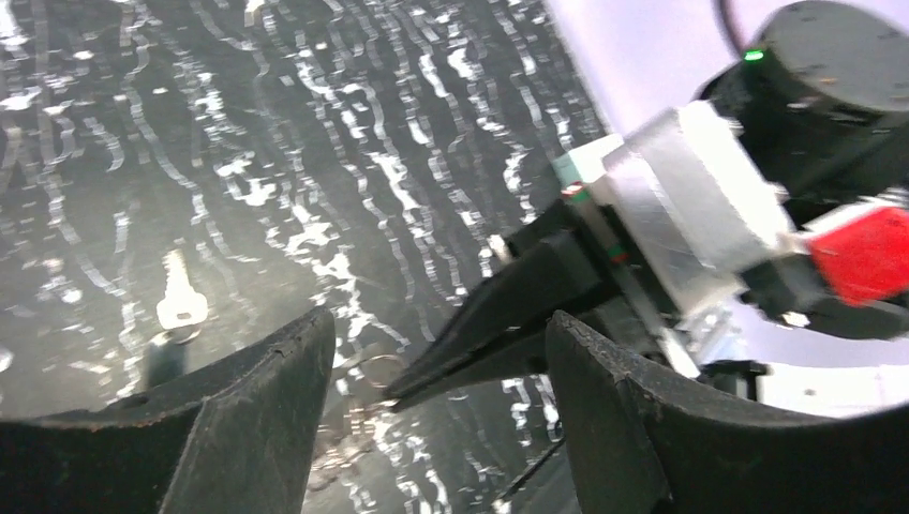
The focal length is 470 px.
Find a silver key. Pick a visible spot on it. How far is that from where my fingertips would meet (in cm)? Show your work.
Where the fingertips would meet: pixel (438, 316), depth: about 14.9 cm
Silver key: pixel (181, 307), depth: about 30.9 cm
Forward = object depth - fingertip depth = 30.9 - 14.9 = 16.0 cm
Right of the fingertips: about -17.5 cm
Down from the fingertips: about 1.4 cm
Straight-line distance = sqrt(forward^2 + right^2 + down^2) = sqrt(16.0^2 + (-17.5)^2 + 1.4^2) = 23.8 cm
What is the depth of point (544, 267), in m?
0.166
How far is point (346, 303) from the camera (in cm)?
37.7
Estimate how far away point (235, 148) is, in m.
0.363
